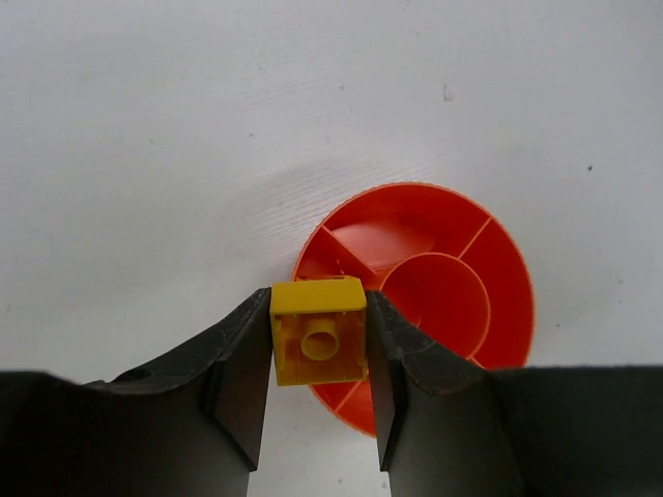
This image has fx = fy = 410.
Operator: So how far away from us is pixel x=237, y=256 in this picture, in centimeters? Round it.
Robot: around 32cm
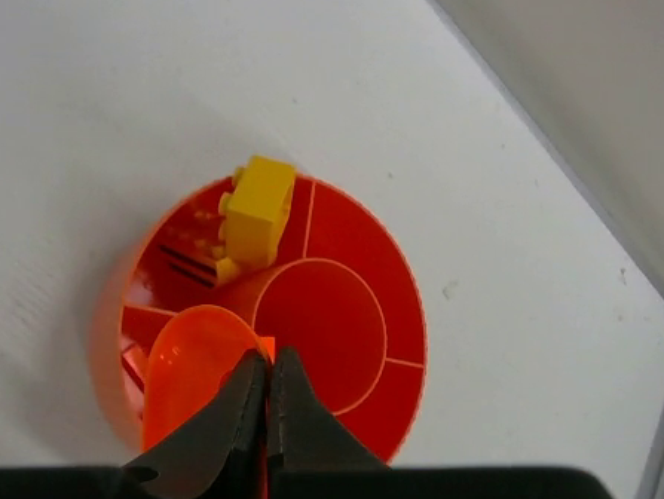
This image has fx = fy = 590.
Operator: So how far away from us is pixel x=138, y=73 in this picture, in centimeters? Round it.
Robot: around 33cm
